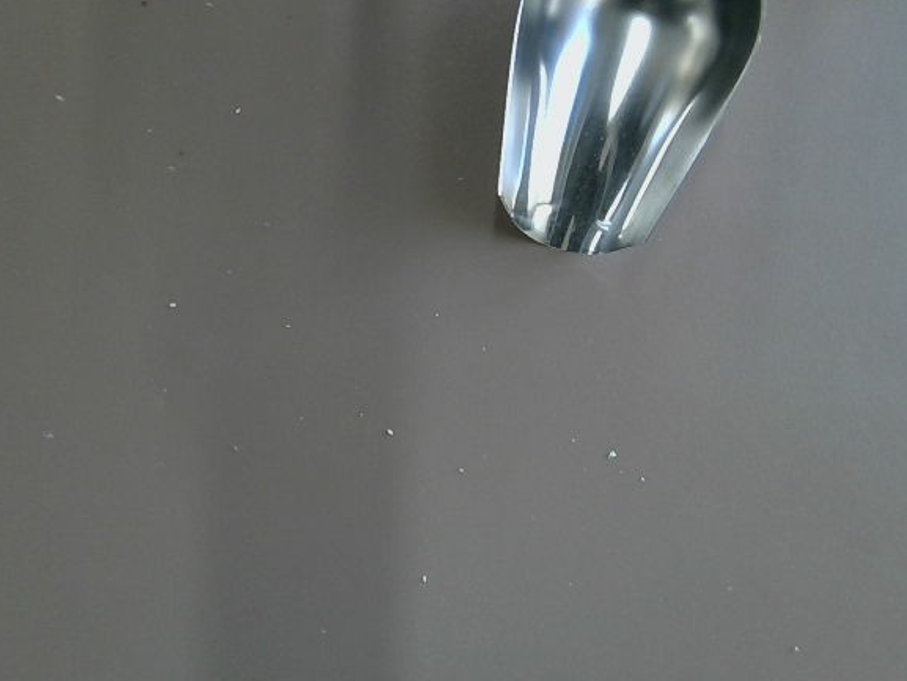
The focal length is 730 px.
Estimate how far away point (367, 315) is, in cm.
33.8
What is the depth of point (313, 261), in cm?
33.9
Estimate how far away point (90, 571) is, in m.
0.343
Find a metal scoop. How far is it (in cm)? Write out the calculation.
Location: (640, 19)
Edges: (512, 70), (729, 99)
Apparent size = sqrt((729 - 512)^2 + (99 - 70)^2) = 219 px
Real size: about 9.0 cm
Distance = focal length * real size / apparent size = 730 * 9.0 / 219 = 30.0 cm
